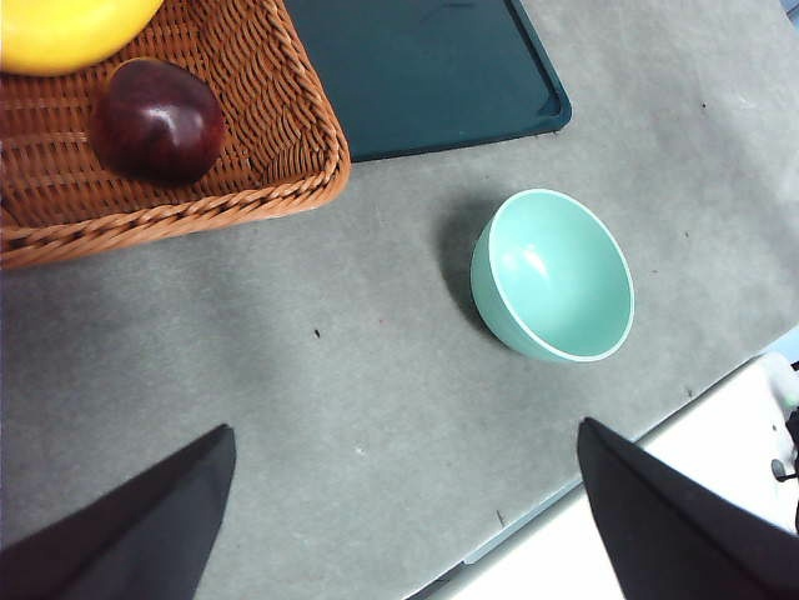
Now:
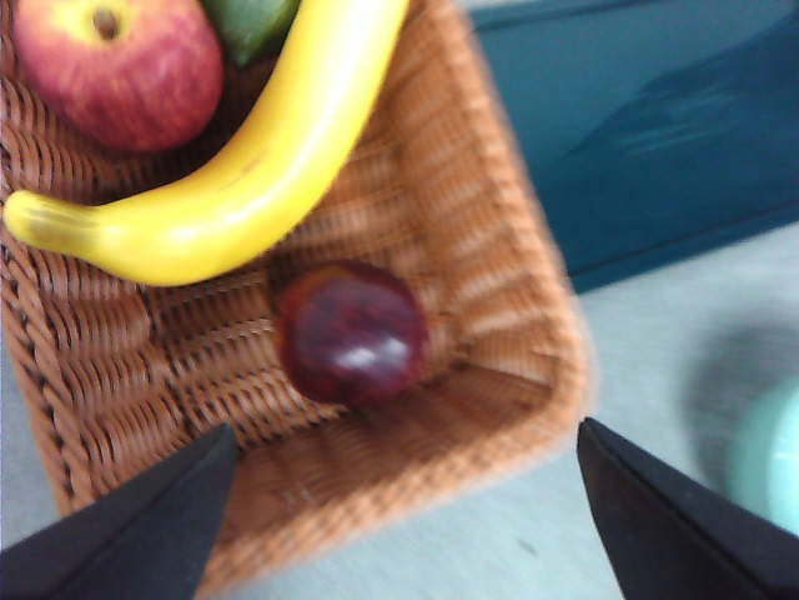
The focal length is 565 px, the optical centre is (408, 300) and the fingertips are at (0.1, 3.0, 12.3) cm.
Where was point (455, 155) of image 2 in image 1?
[247, 16]
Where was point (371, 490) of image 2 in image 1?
[173, 208]
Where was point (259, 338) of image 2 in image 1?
[76, 146]
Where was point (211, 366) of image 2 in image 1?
[32, 162]
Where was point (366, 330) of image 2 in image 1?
[169, 97]
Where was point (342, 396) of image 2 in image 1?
[148, 162]
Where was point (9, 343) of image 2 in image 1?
out of view
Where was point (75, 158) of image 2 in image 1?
out of view
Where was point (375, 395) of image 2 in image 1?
[176, 151]
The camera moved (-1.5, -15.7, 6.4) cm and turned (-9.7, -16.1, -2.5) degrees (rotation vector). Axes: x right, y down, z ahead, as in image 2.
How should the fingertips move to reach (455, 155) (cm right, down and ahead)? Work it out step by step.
In image 1: (247, 16)
Lens distortion: small
Corrected for the turn = (247, 16) rotated by (9.7, 16.1, 2.5) degrees = (417, -106)
Parallax in y = -106 - 155 = -261 px
Pixels from centre = -106 - 300 = -406 px
Depth = (focal length * move down - pixels from centre * move ahead) / parallax = (565 * (-15.7) - (-406) * 6.4) / (-261) = (-8870.5 - (-2598.4)) / (-261) = -6272.1 / (-261) = 24.0 cm
Right of the camera = (x - centre x) * depth / focal length = (455 - 408) * 24.0 / 565 = 2.0 cm
Down from the camera = (y - centre y) * depth / focal length = (155 - 300) * 24.0 / 565 = -6.2 cm
Offset = (right, down, depth) - fingertips = (2.0, -6.2, 24.0) - (0.1, 3.0, 12.3) = (1.9, -9.2, 11.7) cm
Between the fingers? no
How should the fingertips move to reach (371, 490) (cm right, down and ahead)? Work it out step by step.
In image 1: (173, 208)
Lens distortion: small
Corrected for the turn = (173, 208) rotated by (9.7, 16.1, 2.5) degrees = (344, 109)
Parallax in y = 109 - 490 = -381 px
Pixels from centre = 109 - 300 = -191 px
Depth = (focal length * move down - pixels from centre * move ahead) / parallax = (565 * (-15.7) - (-191) * 6.4) / (-381) = (-8870.5 - (-1222.4)) / (-381) = -7648.1 / (-381) = 20.1 cm
Right of the camera = (x - centre x) * depth / focal length = (371 - 408) * 20.1 / 565 = -1.3 cm
Down from the camera = (y - centre y) * depth / focal length = (490 - 300) * 20.1 / 565 = 6.8 cm
Offset = (right, down, depth) - fingertips = (-1.3, 6.8, 20.1) - (0.1, 3.0, 12.3) = (-1.4, 3.8, 7.8) cm
Between the fingers? no
